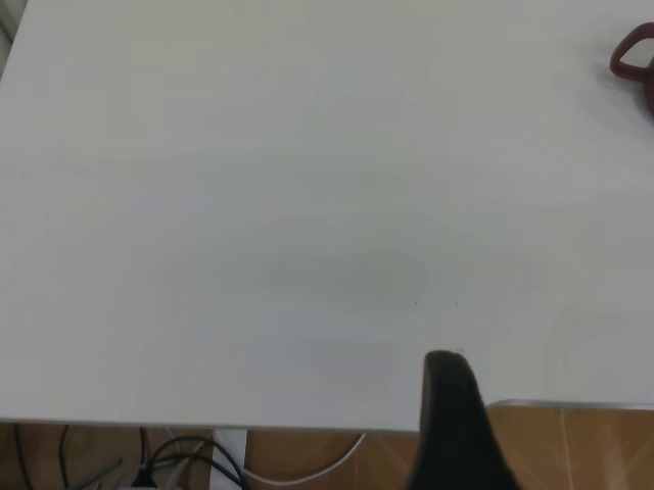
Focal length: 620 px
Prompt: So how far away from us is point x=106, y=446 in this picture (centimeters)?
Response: 140.2cm

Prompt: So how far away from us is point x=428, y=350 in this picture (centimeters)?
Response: 48.7cm

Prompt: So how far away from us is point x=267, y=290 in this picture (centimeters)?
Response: 51.1cm

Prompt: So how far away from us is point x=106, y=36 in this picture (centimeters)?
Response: 62.8cm

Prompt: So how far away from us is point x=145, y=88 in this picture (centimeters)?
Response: 60.0cm

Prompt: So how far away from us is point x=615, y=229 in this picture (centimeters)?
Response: 52.7cm

